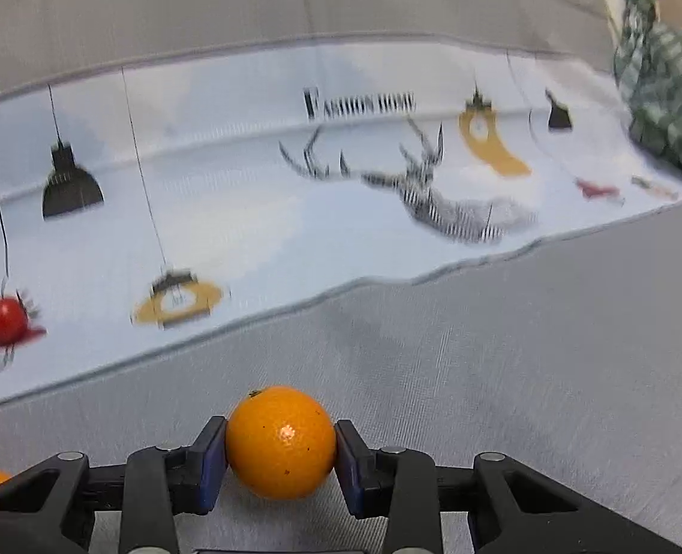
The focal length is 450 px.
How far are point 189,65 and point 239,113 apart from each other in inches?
2.69

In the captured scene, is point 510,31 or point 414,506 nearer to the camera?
point 414,506

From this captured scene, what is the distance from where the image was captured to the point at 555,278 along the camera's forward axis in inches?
11.93

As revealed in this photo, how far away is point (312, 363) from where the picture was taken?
22.6 cm

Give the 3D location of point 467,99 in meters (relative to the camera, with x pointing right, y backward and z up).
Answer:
(0.157, -0.502, 0.216)

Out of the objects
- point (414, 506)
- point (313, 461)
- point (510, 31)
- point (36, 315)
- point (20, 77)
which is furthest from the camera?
point (510, 31)

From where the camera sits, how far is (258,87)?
1.333 feet

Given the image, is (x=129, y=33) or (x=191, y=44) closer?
(x=129, y=33)

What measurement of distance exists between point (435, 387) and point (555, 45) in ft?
2.08

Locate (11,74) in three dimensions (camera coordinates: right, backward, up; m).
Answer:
(-0.278, -0.287, 0.191)

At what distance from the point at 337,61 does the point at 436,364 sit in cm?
34.3

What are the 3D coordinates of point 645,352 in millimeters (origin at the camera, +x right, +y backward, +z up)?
(188, -225, -40)

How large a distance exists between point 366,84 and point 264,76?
11.0 cm

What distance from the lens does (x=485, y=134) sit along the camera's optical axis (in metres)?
0.52

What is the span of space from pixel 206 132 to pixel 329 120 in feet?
0.41

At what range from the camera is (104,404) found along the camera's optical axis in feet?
0.65

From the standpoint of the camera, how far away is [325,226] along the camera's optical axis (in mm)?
364

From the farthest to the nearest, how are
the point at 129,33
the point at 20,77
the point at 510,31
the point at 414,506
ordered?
the point at 510,31, the point at 129,33, the point at 20,77, the point at 414,506

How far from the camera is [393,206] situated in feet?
1.30

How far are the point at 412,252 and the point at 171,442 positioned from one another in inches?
8.75

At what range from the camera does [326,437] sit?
123 millimetres

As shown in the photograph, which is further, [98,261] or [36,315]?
[98,261]

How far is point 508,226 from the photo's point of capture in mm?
379
